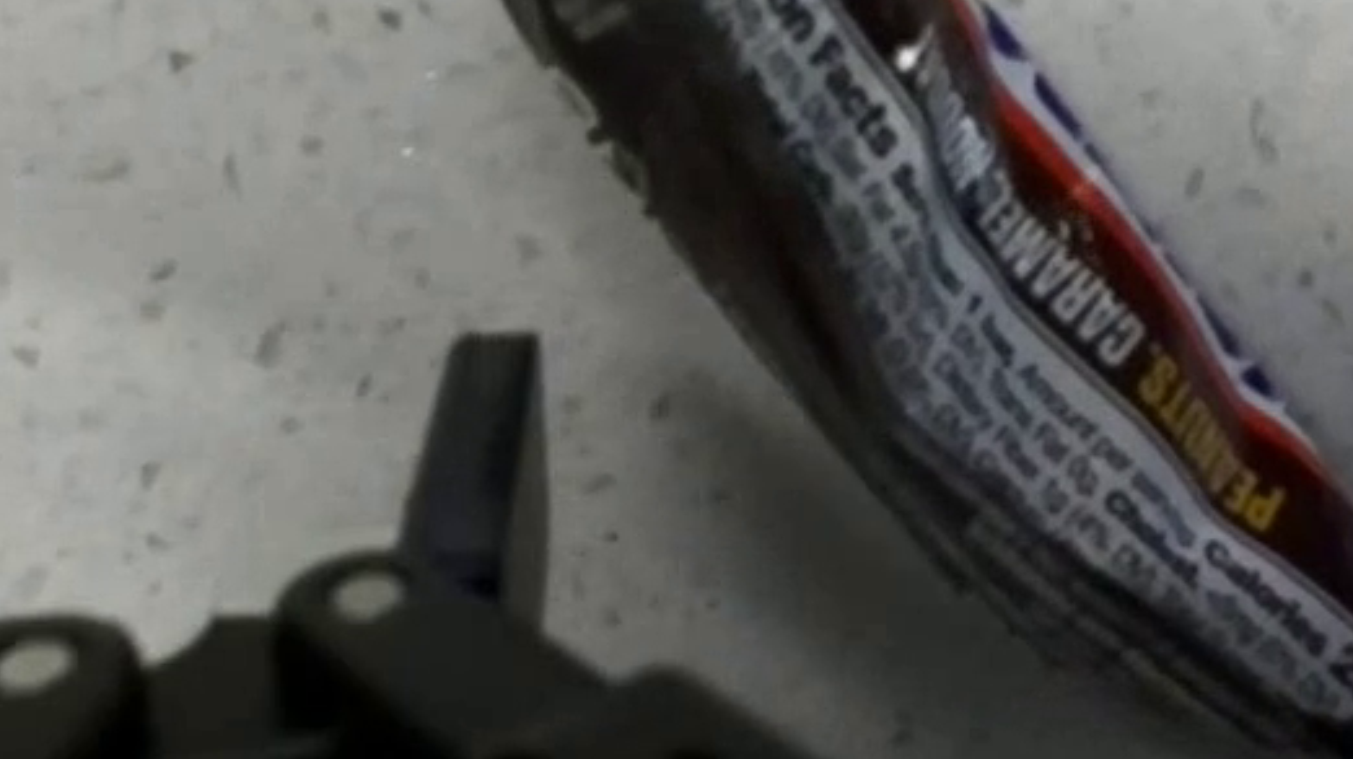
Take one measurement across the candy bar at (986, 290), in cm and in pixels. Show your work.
Real span ≈ 3.7 cm
Edges: (814, 423), (1122, 186)
Span in the image = √((1122 − 814)² + (423 − 186)²) = 389 px
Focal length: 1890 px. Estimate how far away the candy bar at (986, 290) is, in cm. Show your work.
Distance from the camera = focal length × real span ÷ span in the image = 1890 × 3.7 ÷ 389 = 18.0 cm
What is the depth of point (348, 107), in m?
0.188
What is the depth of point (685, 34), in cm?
16.1
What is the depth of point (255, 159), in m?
0.190
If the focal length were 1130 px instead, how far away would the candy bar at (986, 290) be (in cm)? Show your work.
Distance from the camera = focal length × real span ÷ span in the image = 1130 × 3.7 ÷ 389 = 10.7 cm
